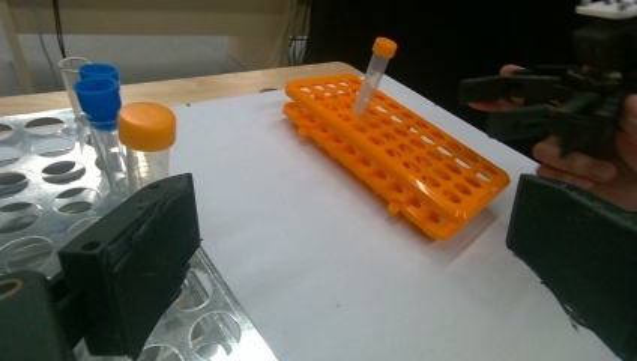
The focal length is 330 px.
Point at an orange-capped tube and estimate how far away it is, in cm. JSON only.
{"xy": [383, 48], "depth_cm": 30.3}
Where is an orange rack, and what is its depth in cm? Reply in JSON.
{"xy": [436, 182], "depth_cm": 29.7}
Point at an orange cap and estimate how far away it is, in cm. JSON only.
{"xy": [146, 121], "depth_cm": 12.1}
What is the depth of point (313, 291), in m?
0.235
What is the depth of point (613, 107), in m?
0.239
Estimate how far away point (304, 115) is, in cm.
38.2
